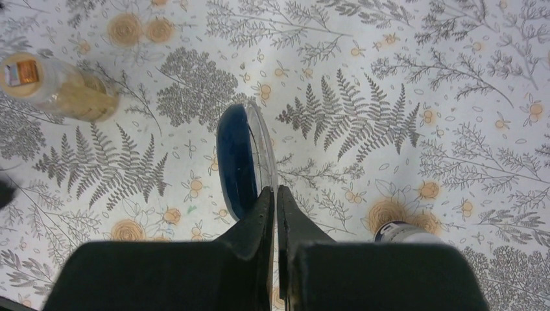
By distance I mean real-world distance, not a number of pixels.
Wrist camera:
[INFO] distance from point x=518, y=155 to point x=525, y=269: 12.3 centimetres
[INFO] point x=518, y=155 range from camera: 30.3 centimetres
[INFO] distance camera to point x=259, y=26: 31.7 centimetres
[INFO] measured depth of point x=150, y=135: 31.7 centimetres
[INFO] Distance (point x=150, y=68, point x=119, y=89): 4.4 centimetres
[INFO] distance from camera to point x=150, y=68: 32.0 centimetres
